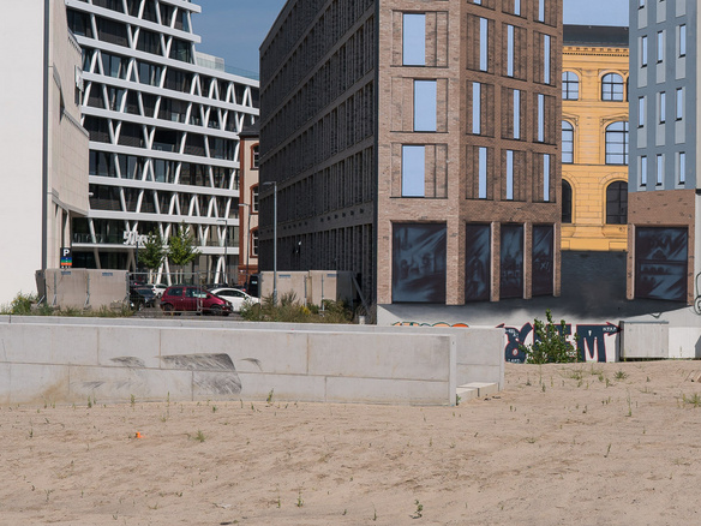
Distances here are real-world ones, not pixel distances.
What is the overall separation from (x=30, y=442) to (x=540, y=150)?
125ft

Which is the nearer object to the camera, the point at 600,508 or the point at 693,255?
the point at 600,508

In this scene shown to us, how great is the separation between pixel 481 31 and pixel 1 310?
91.7ft

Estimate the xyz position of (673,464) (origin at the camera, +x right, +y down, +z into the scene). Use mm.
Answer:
(4508, 2785, 18545)

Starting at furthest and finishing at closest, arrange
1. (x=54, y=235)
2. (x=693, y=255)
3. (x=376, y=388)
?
(x=54, y=235), (x=693, y=255), (x=376, y=388)

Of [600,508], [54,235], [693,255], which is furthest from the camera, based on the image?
[54,235]

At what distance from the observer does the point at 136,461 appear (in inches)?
734

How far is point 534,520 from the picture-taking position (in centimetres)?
1519

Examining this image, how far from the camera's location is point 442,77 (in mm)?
50997

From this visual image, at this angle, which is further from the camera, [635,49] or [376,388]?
[635,49]

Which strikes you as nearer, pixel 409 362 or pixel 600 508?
pixel 600 508

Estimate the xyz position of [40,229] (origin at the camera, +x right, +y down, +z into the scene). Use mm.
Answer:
(-15886, -1716, 65013)

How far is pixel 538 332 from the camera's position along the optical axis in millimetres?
39317

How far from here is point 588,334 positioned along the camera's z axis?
44.2 metres

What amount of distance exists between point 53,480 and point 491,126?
3714cm

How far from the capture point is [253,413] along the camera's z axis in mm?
22022

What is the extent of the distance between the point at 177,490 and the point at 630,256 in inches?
1577

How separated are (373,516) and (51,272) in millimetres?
51562

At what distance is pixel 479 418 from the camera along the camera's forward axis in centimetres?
2235

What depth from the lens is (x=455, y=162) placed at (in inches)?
2008

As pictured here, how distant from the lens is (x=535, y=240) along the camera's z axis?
177 ft

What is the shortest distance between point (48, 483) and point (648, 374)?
18670mm

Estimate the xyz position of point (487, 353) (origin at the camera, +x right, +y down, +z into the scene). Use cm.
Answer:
(282, 184, 2703)
